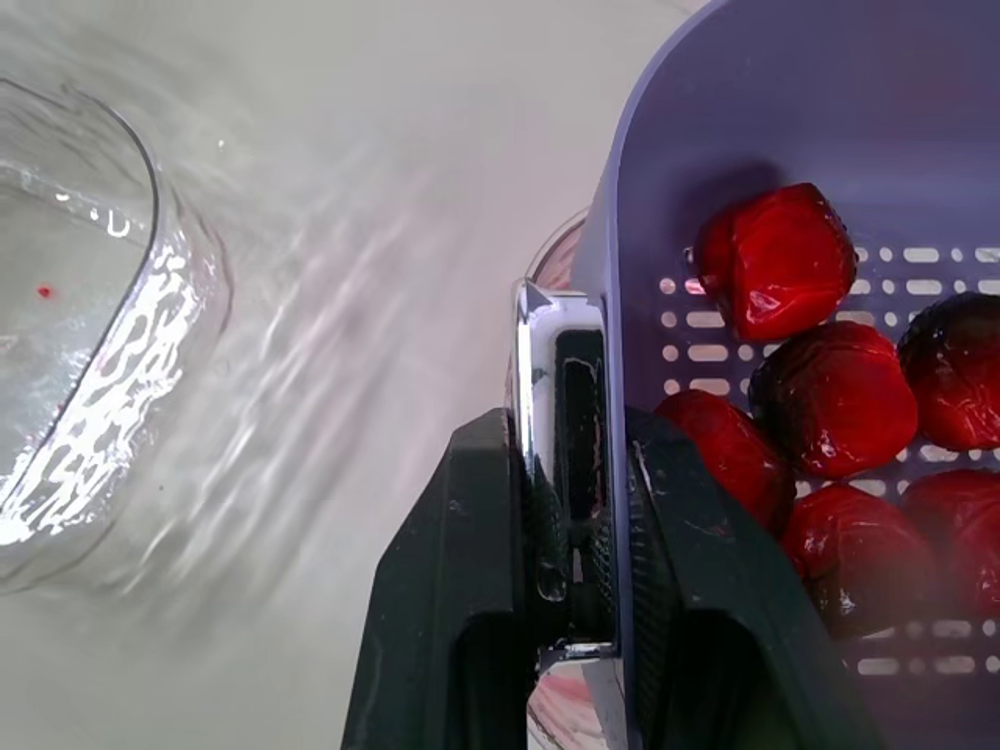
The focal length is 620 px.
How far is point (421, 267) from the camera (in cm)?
23.3
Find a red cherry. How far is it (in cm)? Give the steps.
Position in the image: (775, 258)
Edges: (751, 201), (802, 328)
Span in pixels = √((802 − 751)² + (328 − 201)²) = 137 px
Real span ≈ 2.7 cm
Distance = focal length × real span ÷ span in pixels = 620 × 2.7 ÷ 137 = 12.2 cm
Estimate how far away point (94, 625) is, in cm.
20.6
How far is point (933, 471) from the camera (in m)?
0.133
